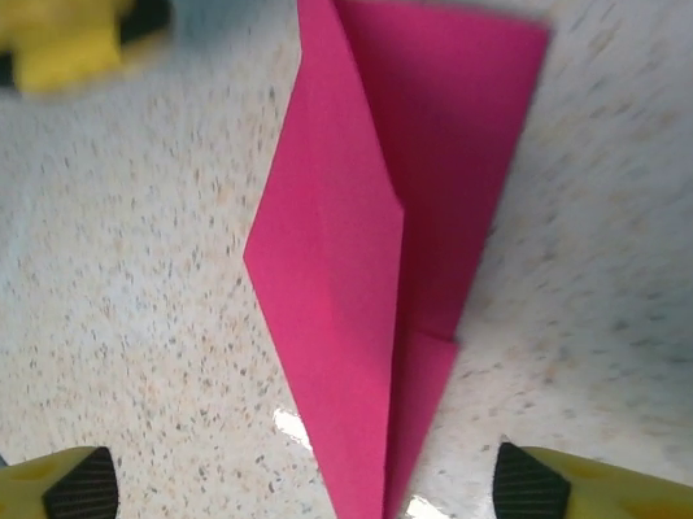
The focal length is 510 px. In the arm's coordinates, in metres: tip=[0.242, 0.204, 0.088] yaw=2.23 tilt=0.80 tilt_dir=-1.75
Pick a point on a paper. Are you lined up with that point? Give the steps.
Paper: at (410, 97)
Going straight down, the gripper lands at: (454, 413)
Gap right in the picture ≈ -0.008 m
Gap up in the picture ≈ 0.105 m
Picture right, in the arm's axes = (cos(yaw), sin(yaw)) = (cos(2.23), sin(2.23)) = (-0.612, 0.790)
Picture up, in the arm's axes = (-sin(yaw), cos(yaw)) = (-0.790, -0.612)
Move = gap right × picture right + gap up × picture up = -0.008 × (-0.612, 0.790) + 0.105 × (-0.790, -0.612) = (-0.078, -0.071) m
Target = tip + move = (0.242, 0.204) + (-0.078, -0.071) = (0.164, 0.133) m
Length of the move = √((-0.078)² + (-0.071)²) = 0.105 m
Lined up (within 0.02 m)? 0.105 ≥ 0.02, so no
